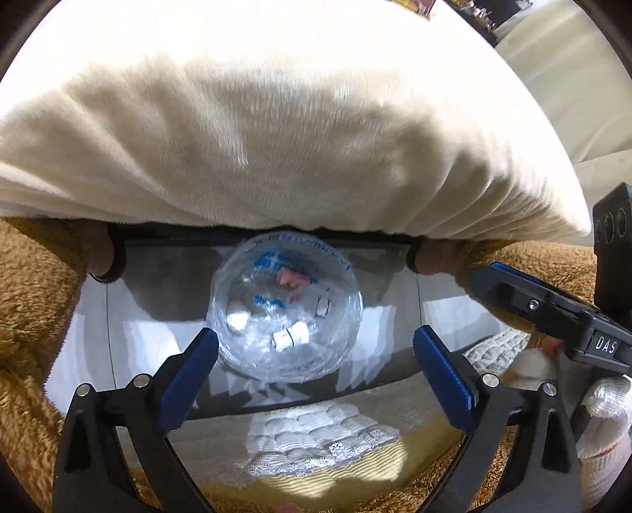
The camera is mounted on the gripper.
Between the thick cream plush cushion at [277, 138] and the grey glossy panel at [395, 284], the object deeper in the scene is the grey glossy panel.
The Euclidean distance from the thick cream plush cushion at [277, 138] to the white knitted cloth at [312, 438] measures 34.6 cm.
Straight-line distance, pixel [447, 336] to the grey glossy panel at [395, 284]: 27.4 cm.
